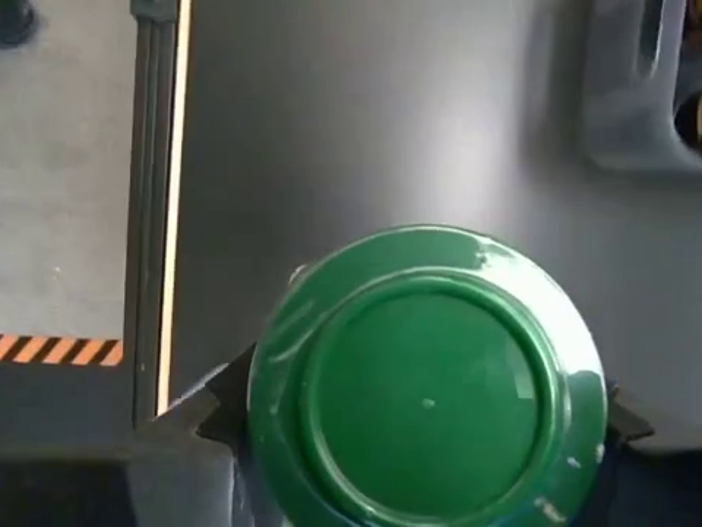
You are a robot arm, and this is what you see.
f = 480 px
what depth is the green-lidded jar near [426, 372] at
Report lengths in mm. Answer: 63 millimeters
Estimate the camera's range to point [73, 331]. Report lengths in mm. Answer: 1067 millimeters
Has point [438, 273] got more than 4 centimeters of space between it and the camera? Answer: Yes
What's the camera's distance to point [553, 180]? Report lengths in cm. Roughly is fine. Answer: 29 centimeters
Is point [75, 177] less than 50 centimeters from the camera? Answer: No
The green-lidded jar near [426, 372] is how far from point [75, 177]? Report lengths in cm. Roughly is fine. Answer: 116 centimeters
